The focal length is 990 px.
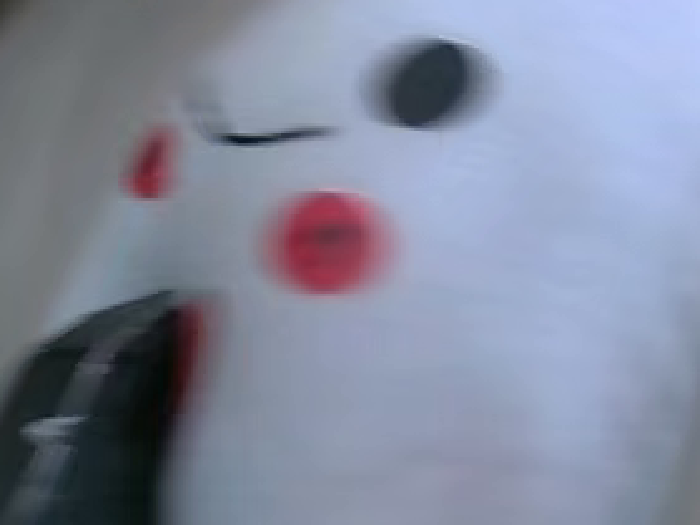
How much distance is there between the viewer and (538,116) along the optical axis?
9.5 centimetres

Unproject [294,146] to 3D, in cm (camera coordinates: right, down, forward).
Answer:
(-0.5, -1.2, 9.9)

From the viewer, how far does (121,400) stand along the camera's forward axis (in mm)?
80

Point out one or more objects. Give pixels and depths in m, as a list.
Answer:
- white plush (465, 368): 0.079 m

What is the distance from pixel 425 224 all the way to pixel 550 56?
0.026 m

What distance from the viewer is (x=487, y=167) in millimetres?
92

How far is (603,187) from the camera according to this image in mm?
93

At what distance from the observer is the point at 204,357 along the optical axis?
0.288 feet

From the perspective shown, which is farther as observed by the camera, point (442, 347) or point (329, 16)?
point (329, 16)

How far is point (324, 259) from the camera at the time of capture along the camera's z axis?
0.086 m

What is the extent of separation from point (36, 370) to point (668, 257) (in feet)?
0.193

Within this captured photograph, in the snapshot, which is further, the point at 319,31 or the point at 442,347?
the point at 319,31

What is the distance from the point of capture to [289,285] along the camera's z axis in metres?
0.087

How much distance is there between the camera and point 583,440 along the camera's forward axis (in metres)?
0.081

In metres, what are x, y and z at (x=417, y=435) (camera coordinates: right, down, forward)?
(0.005, 0.013, 0.077)

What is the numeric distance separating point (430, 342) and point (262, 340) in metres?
0.015

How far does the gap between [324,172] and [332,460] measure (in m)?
0.028
